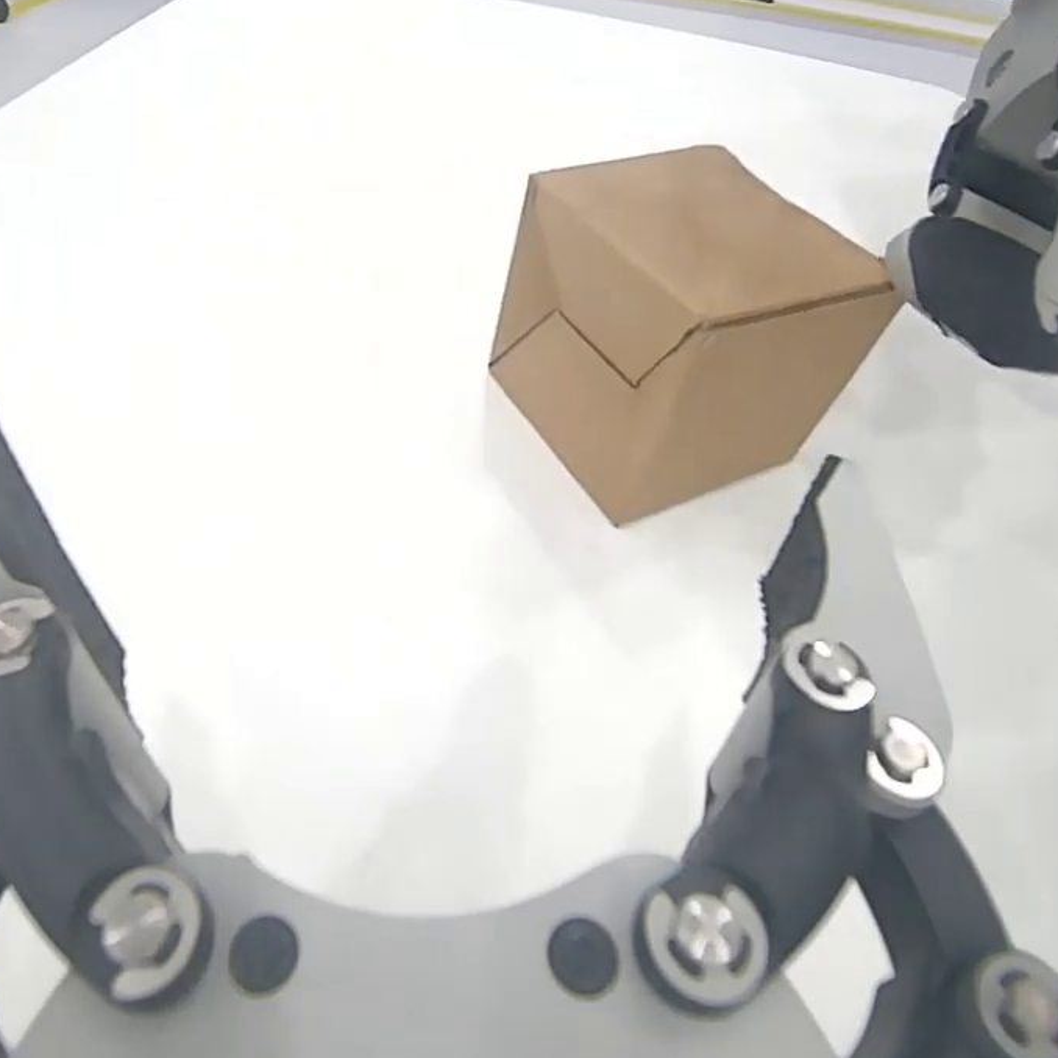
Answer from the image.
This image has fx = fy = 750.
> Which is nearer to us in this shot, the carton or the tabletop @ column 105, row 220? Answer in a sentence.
Of the carton and the tabletop, the one in front from the camera's view is the carton.
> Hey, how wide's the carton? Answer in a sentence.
The carton is approximately 4.7 in in width.
